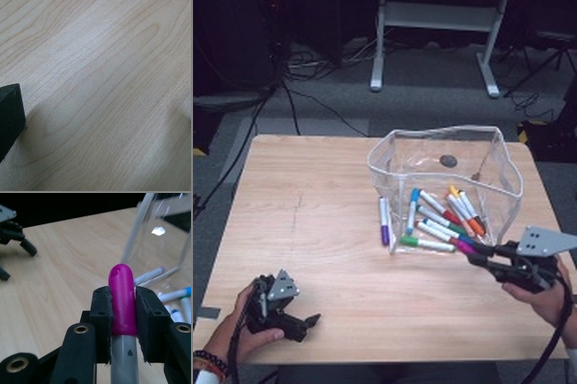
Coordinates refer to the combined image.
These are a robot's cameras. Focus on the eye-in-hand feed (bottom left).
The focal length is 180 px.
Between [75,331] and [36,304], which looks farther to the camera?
[36,304]

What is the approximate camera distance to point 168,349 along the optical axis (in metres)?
0.07

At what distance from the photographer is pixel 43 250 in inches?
17.79

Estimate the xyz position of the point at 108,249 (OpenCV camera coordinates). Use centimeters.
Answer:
(3.6, -10.2, 45.7)

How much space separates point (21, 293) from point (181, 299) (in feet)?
1.01

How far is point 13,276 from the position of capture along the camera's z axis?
37.9 cm

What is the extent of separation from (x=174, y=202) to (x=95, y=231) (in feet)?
0.91

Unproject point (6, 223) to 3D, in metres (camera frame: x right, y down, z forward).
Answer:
(-0.185, -0.136, 0.379)

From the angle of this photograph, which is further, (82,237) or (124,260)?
(82,237)

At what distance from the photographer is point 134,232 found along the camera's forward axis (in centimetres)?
23.0

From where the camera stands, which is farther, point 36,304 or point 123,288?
point 36,304

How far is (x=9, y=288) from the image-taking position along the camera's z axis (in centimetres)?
35.2

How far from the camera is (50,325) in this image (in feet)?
0.95

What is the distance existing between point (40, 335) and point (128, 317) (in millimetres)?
217

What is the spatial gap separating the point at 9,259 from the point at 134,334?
0.41 m

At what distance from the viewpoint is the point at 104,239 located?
0.50 meters

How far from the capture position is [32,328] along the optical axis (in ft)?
0.93
